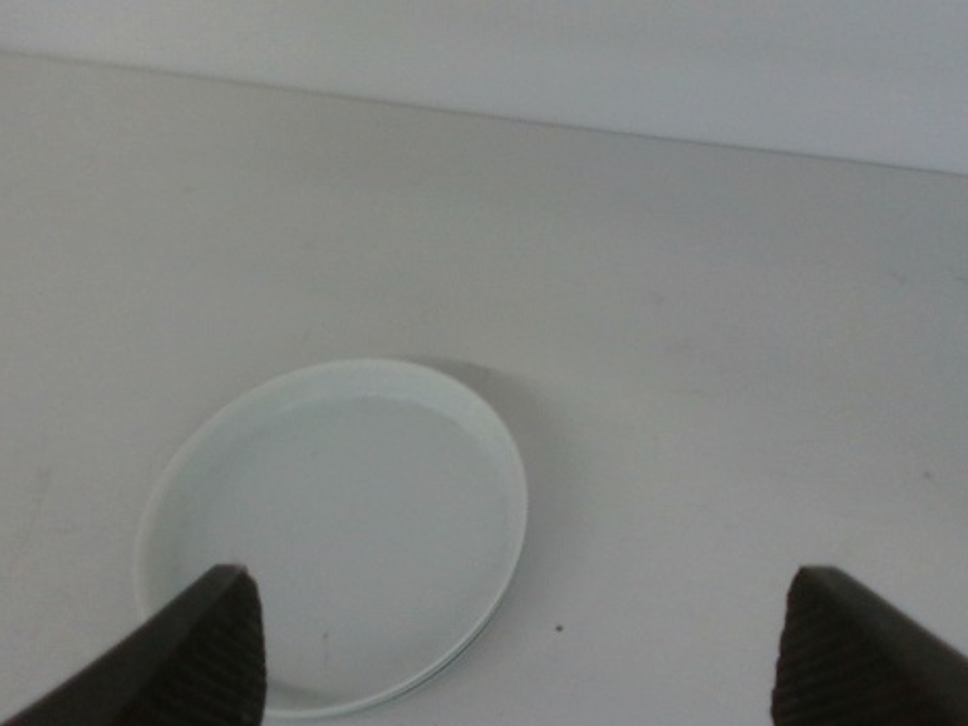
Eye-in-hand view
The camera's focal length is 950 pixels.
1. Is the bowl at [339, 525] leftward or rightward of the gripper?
left
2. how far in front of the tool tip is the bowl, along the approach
about 32.3cm
